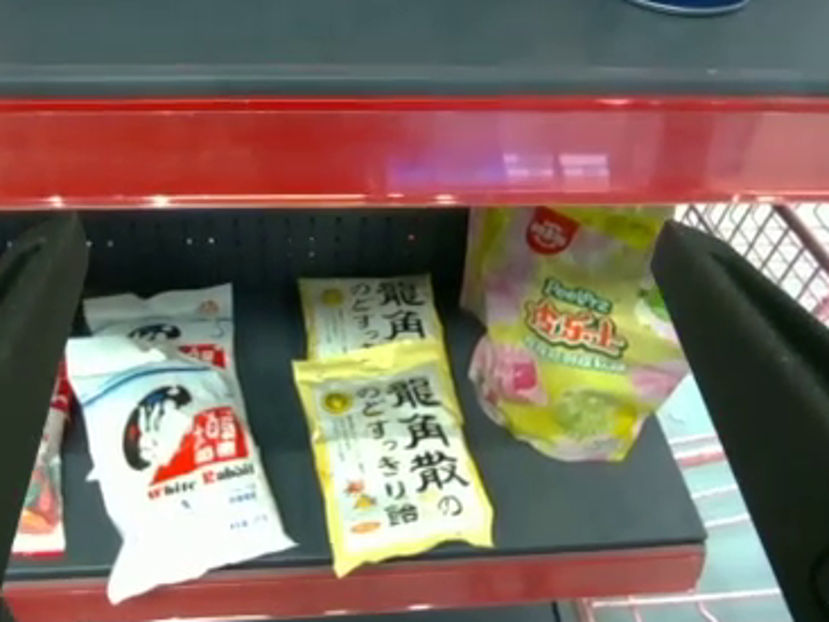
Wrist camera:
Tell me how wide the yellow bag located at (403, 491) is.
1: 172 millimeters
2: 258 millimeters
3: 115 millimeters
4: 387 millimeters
3
